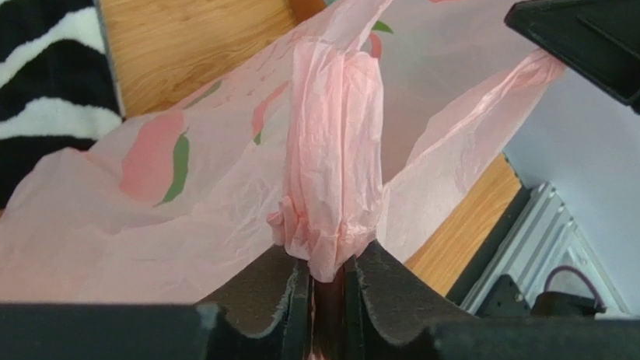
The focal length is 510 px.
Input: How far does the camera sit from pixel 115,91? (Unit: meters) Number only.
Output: 0.418
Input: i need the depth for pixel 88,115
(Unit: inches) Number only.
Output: 15.7
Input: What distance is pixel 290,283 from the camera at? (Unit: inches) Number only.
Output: 3.6
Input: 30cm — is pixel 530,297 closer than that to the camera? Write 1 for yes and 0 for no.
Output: 0
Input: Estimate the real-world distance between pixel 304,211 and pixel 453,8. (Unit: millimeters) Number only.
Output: 239
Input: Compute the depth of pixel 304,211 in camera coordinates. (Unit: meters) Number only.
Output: 0.108
